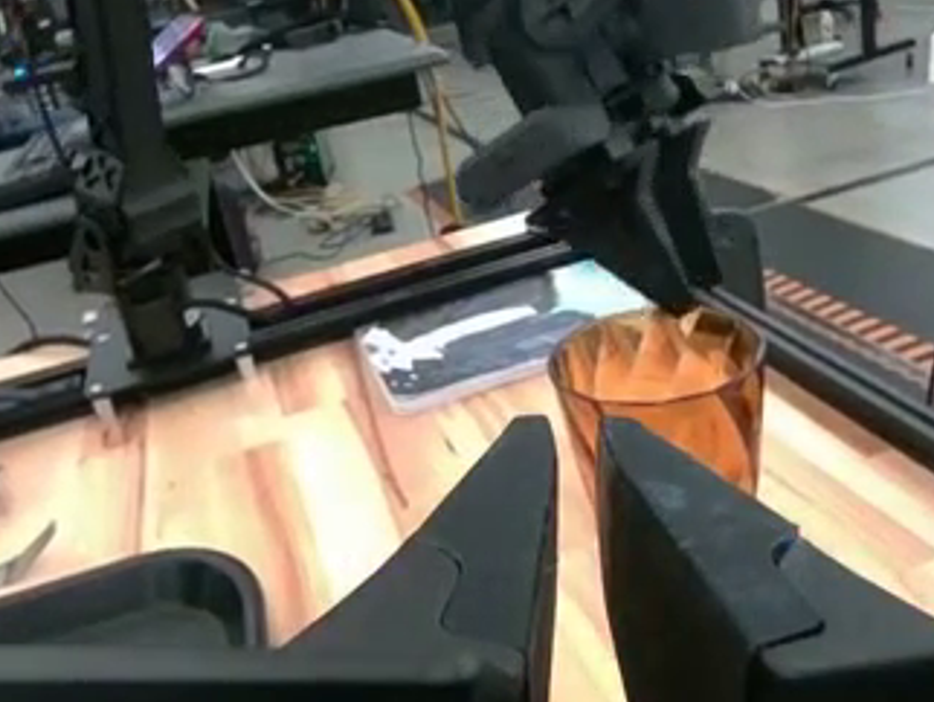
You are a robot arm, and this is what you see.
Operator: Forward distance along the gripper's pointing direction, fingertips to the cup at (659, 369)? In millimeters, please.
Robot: 273mm
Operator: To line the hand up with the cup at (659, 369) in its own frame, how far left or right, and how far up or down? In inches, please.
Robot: Right 2.4in, then down 4.7in
